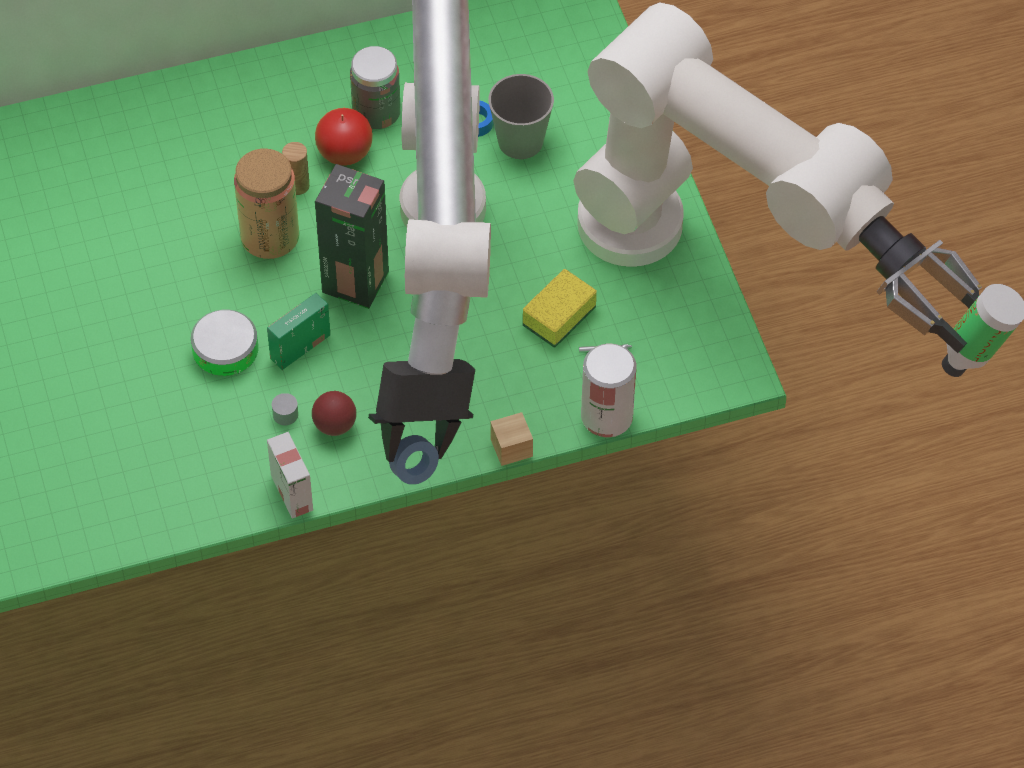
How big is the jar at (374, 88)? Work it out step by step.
Real size ≈ 11.3 cm
Endpoints: (373, 46), (376, 128)
Size in the image = sqrt((376 - 373)^2 + (128 - 46)^2) = 82 px
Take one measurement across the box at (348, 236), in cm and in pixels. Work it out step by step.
Real size ≈ 9.0 cm
Endpoints: (318, 238), (386, 234)
Size in the image = sqrt((386 - 318)^2 + (238 - 234)^2) = 68 px
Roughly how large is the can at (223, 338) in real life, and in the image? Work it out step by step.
Real size ≈ 8.9 cm
Endpoints: (219, 310), (229, 375)
Size in the image = sqrt((229 - 219)^2 + (375 - 310)^2) = 66 px
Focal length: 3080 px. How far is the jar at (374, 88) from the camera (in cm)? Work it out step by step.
Distance = focal length * real size / size in the image = 3080 * 11.3 / 82 = 424.4 cm
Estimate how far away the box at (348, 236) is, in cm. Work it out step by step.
Distance = focal length * real size / size in the image = 3080 * 9.0 / 68 = 407.6 cm
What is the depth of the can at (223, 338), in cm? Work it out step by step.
Distance = focal length * real size / size in the image = 3080 * 8.9 / 66 = 415.3 cm
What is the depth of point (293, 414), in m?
3.88
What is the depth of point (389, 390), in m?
3.56
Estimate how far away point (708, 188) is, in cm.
491.7
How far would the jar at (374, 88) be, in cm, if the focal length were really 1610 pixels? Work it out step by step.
Distance = focal length * real size / size in the image = 1610 * 11.3 / 82 = 221.9 cm
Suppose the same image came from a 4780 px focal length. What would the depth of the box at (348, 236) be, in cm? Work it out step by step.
Distance = focal length * real size / size in the image = 4780 * 9.0 / 68 = 632.6 cm
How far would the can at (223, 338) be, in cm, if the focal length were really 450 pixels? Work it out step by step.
Distance = focal length * real size / size in the image = 450 * 8.9 / 66 = 60.7 cm
